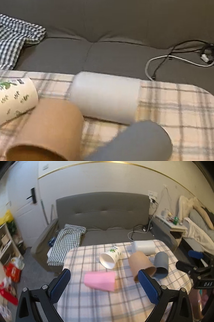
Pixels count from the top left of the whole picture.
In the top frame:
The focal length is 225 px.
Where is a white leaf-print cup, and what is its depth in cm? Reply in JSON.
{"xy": [10, 100], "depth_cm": 32.9}
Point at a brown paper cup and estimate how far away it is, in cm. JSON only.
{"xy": [49, 144], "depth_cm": 22.8}
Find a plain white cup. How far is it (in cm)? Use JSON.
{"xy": [105, 97], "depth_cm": 31.4}
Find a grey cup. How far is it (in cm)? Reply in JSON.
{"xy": [127, 158], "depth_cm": 22.7}
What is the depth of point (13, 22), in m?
0.97
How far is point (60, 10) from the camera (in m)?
0.93
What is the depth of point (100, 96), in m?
0.32
